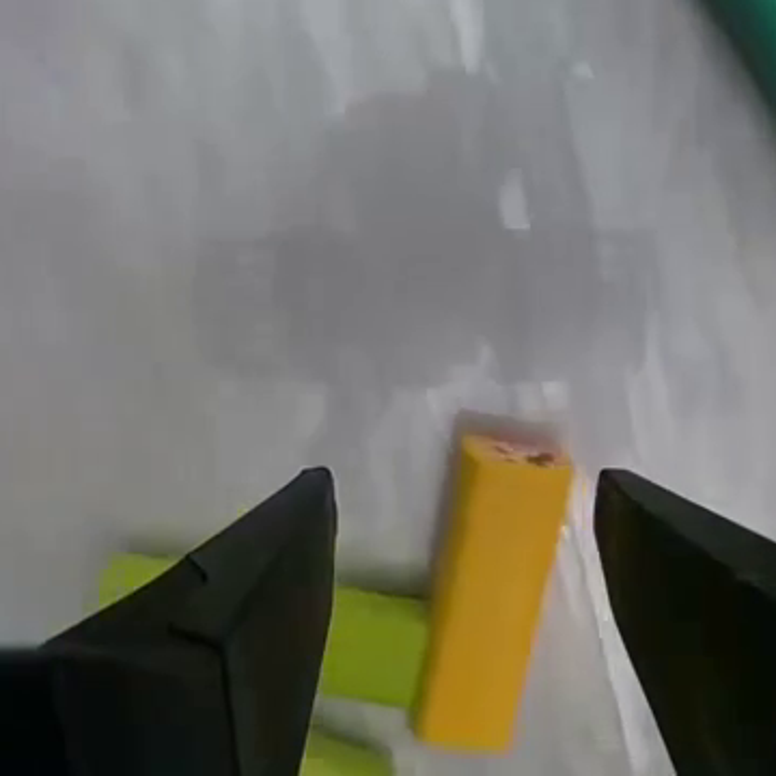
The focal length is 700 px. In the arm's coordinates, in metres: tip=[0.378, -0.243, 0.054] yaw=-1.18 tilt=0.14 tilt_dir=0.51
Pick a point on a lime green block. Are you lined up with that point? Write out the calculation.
Lime green block: at (376, 645)
Going straight down, the gripper lands at: (441, 414)
Offset right in the picture ≈ -0.014 m
Offset up in the picture ≈ -0.054 m
Picture right, in the arm's axes = (cos(yaw), sin(yaw)) = (cos(-1.18), sin(-1.18)) = (0.381, -0.925)
Picture up, in the arm's axes = (-sin(yaw), cos(yaw)) = (0.925, 0.381)
Move = offset right · picture right + offset up · picture up = -0.014 · (0.381, -0.925) + (-0.054) · (0.925, 0.381) = (-0.055, -0.008) m
Target = tip + move = (0.378, -0.243) + (-0.055, -0.008) = (0.323, -0.251) m
Distance to move = √((-0.055)² + (-0.008)²) = 0.056 m
Lined up (within 0.02 m)? 0.056 ≥ 0.02, so no
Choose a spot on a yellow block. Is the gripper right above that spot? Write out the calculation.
Yellow block: at (514, 477)
Going straight down, the gripper lands at: (441, 414)
Offset right in the picture ≈ 0.015 m
Offset up in the picture ≈ -0.011 m
Picture right, in the arm's axes = (cos(yaw), sin(yaw)) = (cos(-1.18), sin(-1.18)) = (0.381, -0.925)
Picture up, in the arm's axes = (-sin(yaw), cos(yaw)) = (0.925, 0.381)
Move = offset right · picture right + offset up · picture up = 0.015 · (0.381, -0.925) + (-0.011) · (0.925, 0.381) = (-0.004, -0.018) m
Target = tip + move = (0.378, -0.243) + (-0.004, -0.018) = (0.374, -0.261) m
Distance to move = √((-0.004)² + (-0.018)²) = 0.018 m
Lined up (within 0.02 m)? 0.018 < 0.02, so yes
